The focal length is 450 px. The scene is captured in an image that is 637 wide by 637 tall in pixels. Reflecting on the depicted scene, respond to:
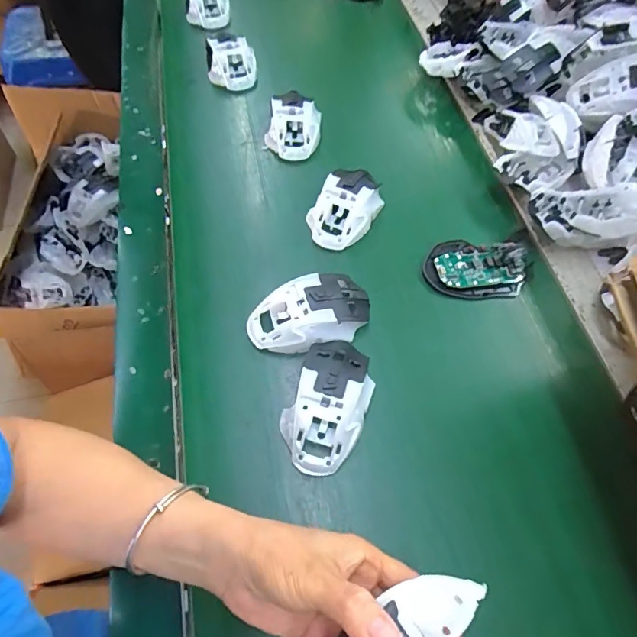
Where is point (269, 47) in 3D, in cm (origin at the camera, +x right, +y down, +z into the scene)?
(-10.3, -56.8, 95.1)

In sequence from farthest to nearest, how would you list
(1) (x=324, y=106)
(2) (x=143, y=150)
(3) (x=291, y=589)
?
1. (1) (x=324, y=106)
2. (2) (x=143, y=150)
3. (3) (x=291, y=589)

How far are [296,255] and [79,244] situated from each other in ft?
1.76

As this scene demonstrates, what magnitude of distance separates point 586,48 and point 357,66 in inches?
24.92

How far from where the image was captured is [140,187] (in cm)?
52.8

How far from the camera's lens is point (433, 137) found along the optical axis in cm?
62.0

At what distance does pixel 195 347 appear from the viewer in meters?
0.45

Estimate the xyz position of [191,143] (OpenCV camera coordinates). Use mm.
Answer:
(-164, -226, 587)

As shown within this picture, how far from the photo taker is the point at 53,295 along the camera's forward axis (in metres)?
0.85

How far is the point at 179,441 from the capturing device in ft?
1.29

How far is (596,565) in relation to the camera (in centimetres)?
38.1

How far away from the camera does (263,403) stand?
1.333 feet

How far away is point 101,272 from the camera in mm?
877

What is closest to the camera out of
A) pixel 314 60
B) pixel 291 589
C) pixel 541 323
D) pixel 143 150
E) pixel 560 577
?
pixel 291 589

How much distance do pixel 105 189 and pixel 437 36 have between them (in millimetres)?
630

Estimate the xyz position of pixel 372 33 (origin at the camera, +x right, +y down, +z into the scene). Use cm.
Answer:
(10.9, -57.8, 92.1)

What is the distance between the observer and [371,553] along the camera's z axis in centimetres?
28.6

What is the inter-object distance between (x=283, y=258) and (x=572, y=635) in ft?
1.37

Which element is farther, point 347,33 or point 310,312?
point 347,33

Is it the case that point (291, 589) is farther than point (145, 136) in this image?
No

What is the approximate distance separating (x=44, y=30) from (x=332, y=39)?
2.476ft

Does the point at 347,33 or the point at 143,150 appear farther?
the point at 347,33

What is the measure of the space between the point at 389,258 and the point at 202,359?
241 mm
